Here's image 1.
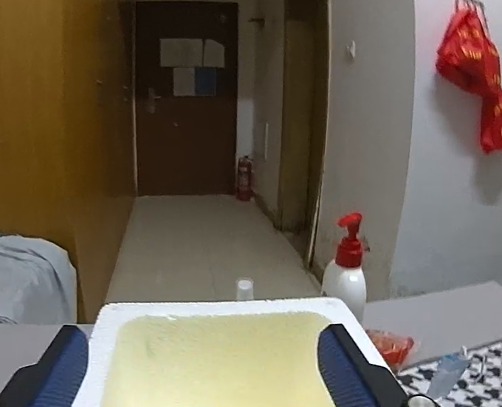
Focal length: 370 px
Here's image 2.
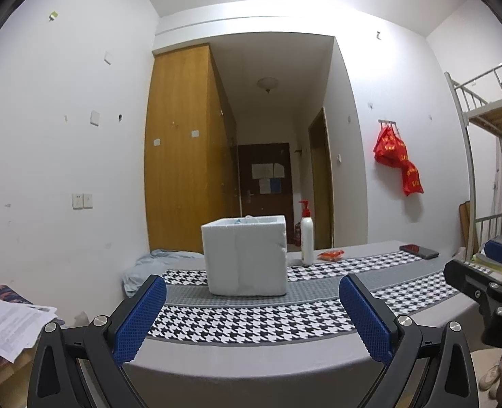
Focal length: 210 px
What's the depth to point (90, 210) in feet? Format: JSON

{"estimate_ft": 3.2}

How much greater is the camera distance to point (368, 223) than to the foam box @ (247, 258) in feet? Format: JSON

{"estimate_ft": 3.4}

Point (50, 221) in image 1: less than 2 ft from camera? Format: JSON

{"estimate": false}

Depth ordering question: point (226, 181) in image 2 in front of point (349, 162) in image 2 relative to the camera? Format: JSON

{"estimate": false}

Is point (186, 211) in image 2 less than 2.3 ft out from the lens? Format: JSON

{"estimate": false}

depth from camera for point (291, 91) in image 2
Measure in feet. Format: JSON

{"estimate_ft": 9.1}

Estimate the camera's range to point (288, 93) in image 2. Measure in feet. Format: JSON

{"estimate_ft": 9.5}

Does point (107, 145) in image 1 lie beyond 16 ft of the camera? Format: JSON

{"estimate": false}

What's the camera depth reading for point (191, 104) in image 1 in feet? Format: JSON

{"estimate_ft": 11.9}

